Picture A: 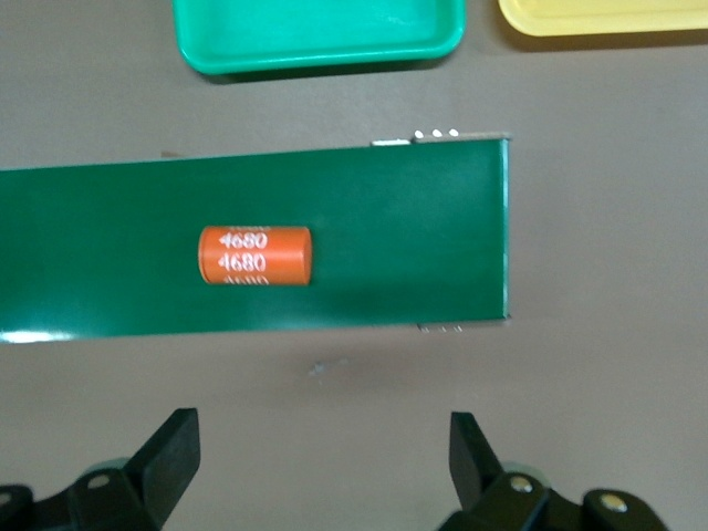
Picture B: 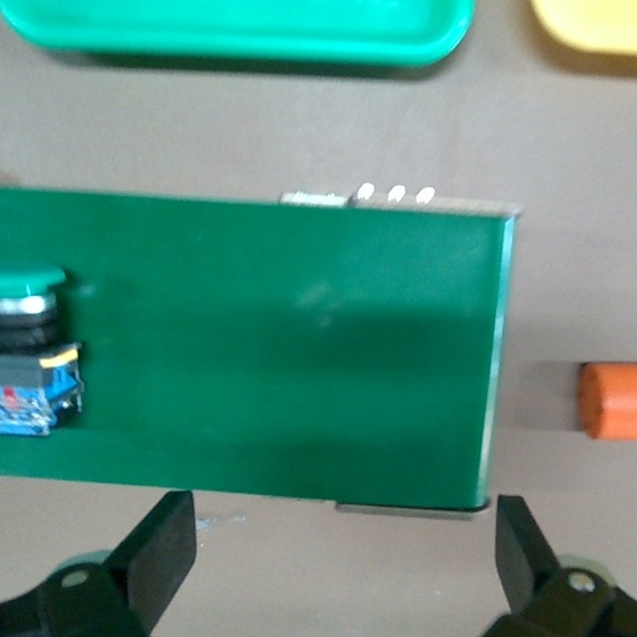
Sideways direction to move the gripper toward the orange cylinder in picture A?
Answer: left
